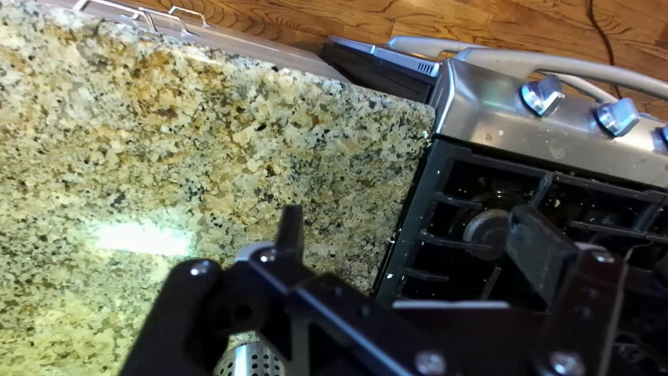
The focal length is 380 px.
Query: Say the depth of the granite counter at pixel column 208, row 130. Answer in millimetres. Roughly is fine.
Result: 425 millimeters.
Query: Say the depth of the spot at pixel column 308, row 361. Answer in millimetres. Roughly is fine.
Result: 100 millimeters.
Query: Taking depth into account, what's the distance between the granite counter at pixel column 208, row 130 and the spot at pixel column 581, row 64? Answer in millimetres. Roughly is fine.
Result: 507 millimeters.
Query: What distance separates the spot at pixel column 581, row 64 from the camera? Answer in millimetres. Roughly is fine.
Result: 534 millimeters.
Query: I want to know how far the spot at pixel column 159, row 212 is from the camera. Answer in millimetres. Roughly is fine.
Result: 454 millimeters.
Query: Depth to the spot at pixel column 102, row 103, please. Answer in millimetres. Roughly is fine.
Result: 392 millimeters.
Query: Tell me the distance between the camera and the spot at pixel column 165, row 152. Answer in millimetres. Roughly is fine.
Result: 426 millimeters.
